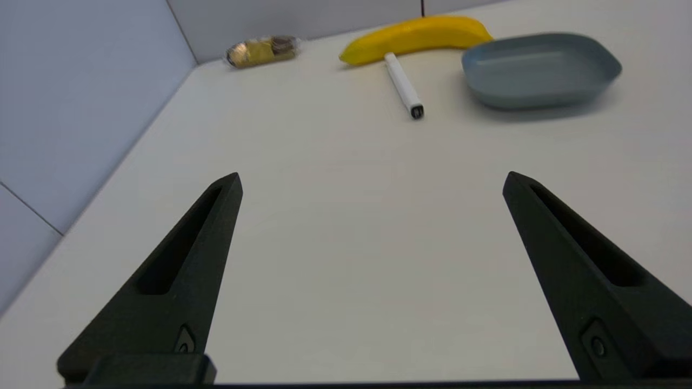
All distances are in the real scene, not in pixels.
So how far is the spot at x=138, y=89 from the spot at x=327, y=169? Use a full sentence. Measured in 3D, the distance from the spot at x=138, y=89 to the spot at x=327, y=169 is 0.331m.
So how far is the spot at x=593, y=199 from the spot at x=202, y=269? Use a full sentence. Measured in 3D, the distance from the spot at x=593, y=199 to the spot at x=202, y=269 is 0.261m.
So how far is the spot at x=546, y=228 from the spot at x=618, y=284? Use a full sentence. Measured in 3D, the distance from the spot at x=546, y=228 to the spot at x=618, y=284 is 0.021m.
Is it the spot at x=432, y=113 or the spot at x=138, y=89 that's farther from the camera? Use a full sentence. Checking the spot at x=432, y=113 against the spot at x=138, y=89, the farther from the camera turns out to be the spot at x=138, y=89.
